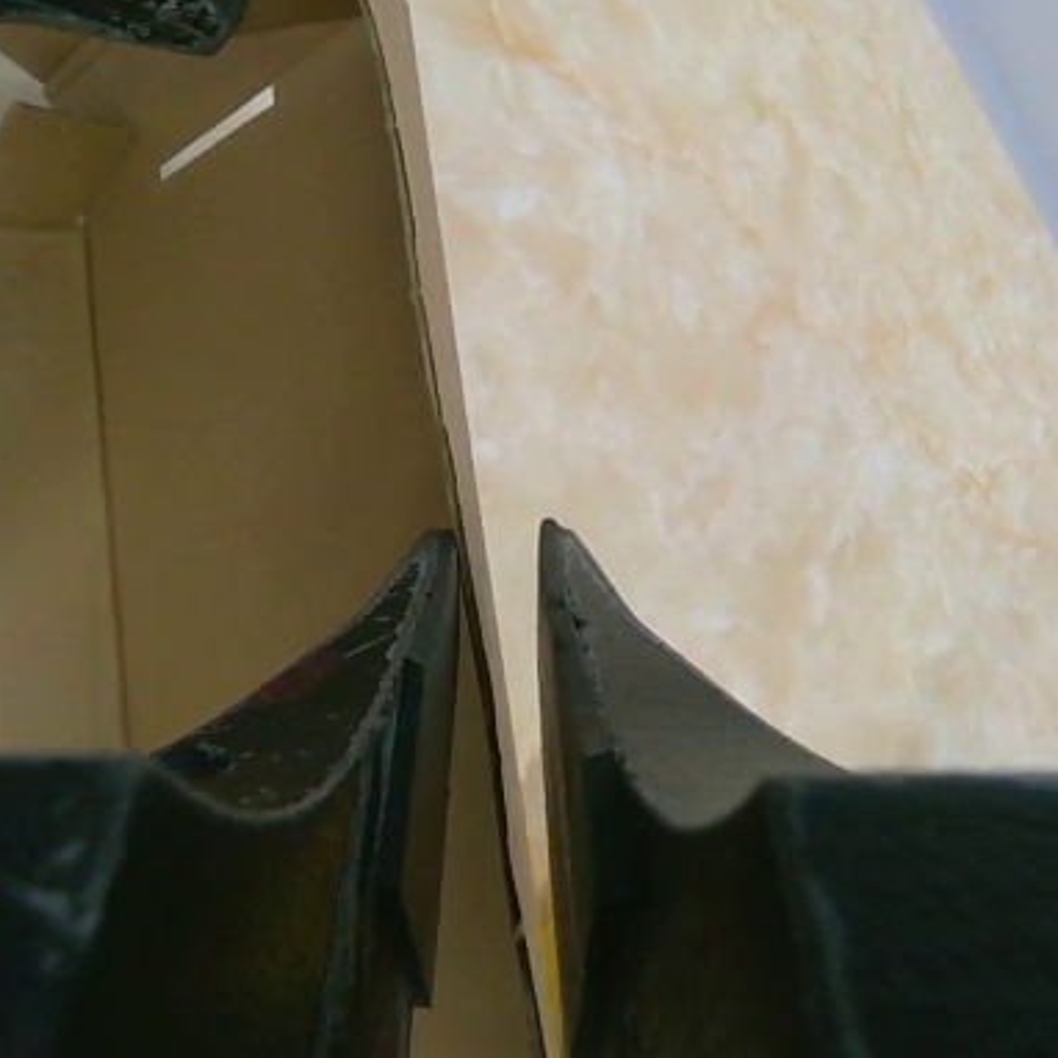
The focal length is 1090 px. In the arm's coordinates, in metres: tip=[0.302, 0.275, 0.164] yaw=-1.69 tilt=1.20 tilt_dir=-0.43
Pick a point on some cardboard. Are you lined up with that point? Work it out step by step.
Cardboard: at (31, 474)
Going straight down, the gripper lands at: (244, 577)
Gap right in the picture ~ -0.023 m
Gap up in the picture ~ 0.026 m
Picture right, in the arm's axes = (cos(yaw), sin(yaw)) = (cos(-1.69), sin(-1.69)) = (-0.119, -0.993)
Picture up, in the arm's axes = (-sin(yaw), cos(yaw)) = (0.993, -0.119)
Move = gap right * picture right + gap up * picture up = -0.023 * (-0.119, -0.993) + 0.026 * (0.993, -0.119) = (0.029, 0.020) m
New position = tip + move = (0.302, 0.275) + (0.029, 0.020) = (0.331, 0.295) m
Distance to move = sqrt(0.029**2 + 0.020**2) = 0.035 m
Lined up (within 0.02 m)? 0.035 >= 0.02, so no
